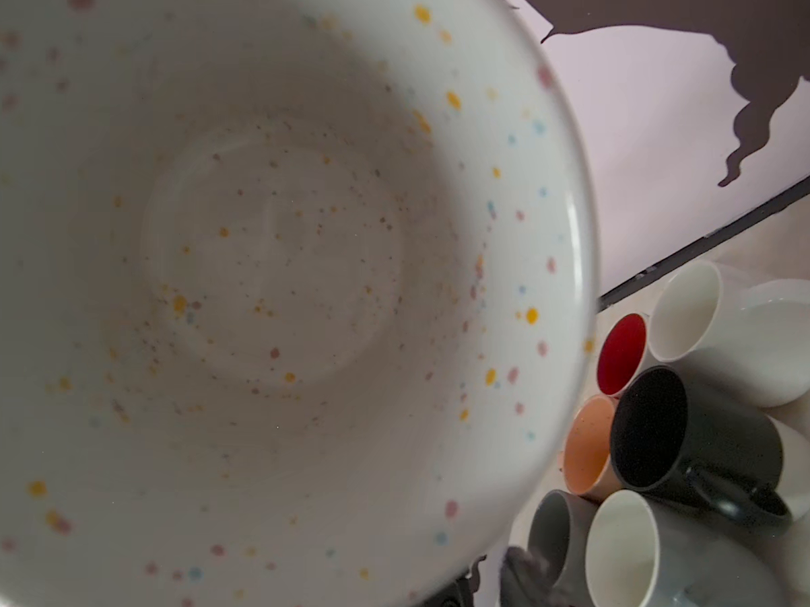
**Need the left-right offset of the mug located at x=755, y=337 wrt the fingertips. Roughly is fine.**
25 centimetres right

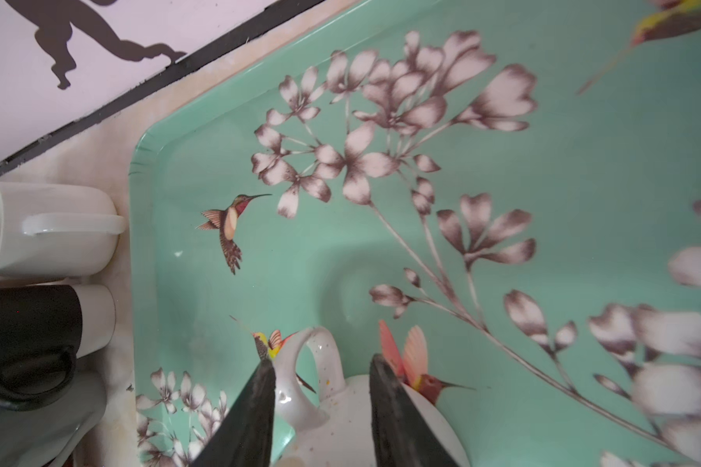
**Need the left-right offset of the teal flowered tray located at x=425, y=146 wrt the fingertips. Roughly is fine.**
6 centimetres right

